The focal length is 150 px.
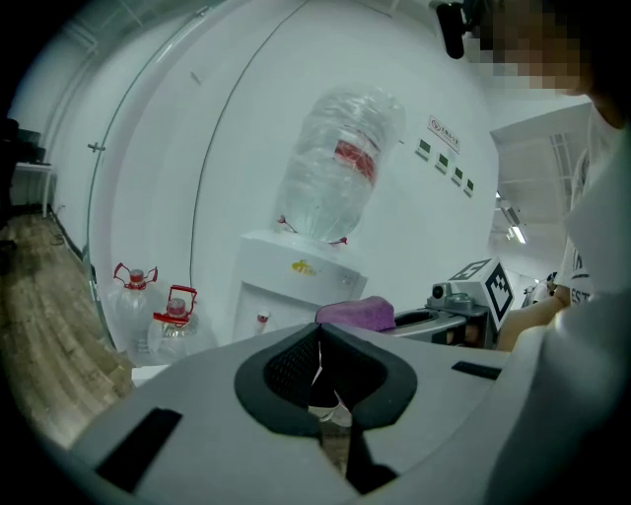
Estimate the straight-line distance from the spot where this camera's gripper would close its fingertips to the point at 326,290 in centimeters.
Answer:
20.0

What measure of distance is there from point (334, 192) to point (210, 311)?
0.659 m

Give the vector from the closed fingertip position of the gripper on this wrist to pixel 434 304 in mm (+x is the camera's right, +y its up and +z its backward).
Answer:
(160, -21, -62)

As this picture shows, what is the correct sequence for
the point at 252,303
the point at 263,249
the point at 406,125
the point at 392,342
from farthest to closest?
the point at 406,125 > the point at 252,303 > the point at 263,249 > the point at 392,342

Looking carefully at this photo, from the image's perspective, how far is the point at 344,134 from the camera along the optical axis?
0.278 metres

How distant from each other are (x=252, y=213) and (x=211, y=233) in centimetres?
18.5

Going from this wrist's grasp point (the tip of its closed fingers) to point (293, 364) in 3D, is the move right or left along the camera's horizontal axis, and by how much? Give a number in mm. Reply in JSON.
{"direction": "left", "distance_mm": 21}

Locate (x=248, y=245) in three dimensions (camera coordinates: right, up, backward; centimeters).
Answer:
(-13.2, 1.4, -28.0)

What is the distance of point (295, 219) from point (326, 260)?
137 mm

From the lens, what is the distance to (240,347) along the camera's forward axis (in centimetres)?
7.0

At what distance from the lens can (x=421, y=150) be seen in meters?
0.517

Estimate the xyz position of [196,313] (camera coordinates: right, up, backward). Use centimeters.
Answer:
(-45.9, -23.7, -46.1)

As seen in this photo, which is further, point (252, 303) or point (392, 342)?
point (252, 303)

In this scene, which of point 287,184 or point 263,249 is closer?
point 263,249

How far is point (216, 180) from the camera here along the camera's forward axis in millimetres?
471

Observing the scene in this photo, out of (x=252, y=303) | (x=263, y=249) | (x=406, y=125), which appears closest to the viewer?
(x=263, y=249)

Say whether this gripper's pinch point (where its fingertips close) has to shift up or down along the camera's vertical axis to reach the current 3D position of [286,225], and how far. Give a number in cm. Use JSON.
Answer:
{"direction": "up", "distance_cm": 12.1}

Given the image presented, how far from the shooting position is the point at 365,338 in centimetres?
7.9

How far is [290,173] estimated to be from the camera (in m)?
0.328

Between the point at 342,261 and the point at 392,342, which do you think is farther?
the point at 342,261

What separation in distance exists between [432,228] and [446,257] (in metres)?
0.195

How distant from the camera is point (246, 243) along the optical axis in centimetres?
27.9

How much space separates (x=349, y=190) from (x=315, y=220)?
0.105 metres

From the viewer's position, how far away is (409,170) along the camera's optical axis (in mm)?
534

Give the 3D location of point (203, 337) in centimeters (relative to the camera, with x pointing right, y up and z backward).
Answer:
(-38.9, -29.9, -40.3)

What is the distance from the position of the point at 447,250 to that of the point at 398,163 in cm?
49.8

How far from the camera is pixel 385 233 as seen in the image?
1.904 feet
